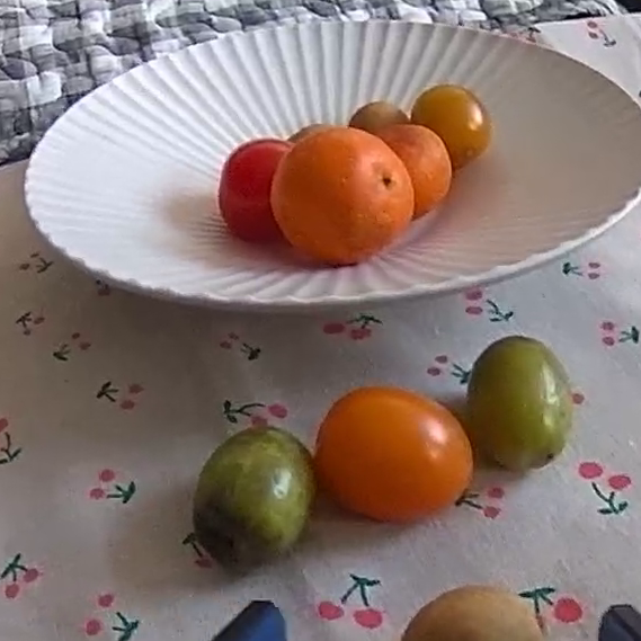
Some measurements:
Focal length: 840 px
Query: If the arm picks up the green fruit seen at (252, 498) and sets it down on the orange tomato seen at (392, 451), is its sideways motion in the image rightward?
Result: yes
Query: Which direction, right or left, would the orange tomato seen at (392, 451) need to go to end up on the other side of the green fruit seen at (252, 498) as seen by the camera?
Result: left
